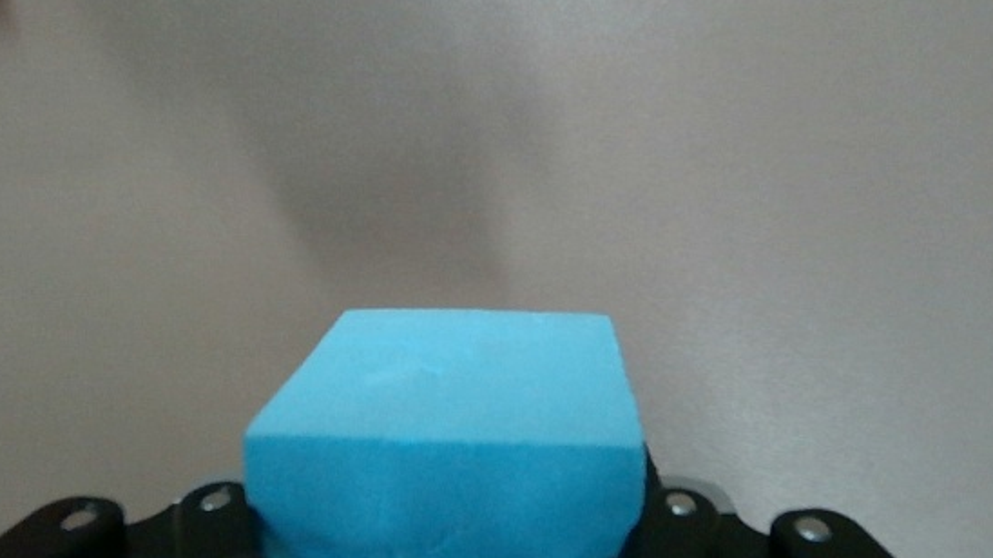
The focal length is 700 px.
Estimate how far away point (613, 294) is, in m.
0.256
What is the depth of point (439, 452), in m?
0.104
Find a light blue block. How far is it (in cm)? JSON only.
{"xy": [446, 464], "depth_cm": 10.4}
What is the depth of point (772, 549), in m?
0.103
